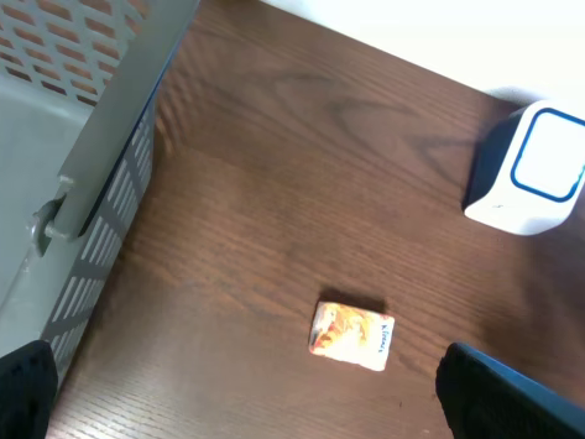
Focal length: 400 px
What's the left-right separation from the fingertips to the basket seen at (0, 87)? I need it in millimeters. For the basket seen at (0, 87): 250 millimeters left.
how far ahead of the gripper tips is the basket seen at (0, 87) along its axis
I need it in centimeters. Looks like 35.6 centimeters.
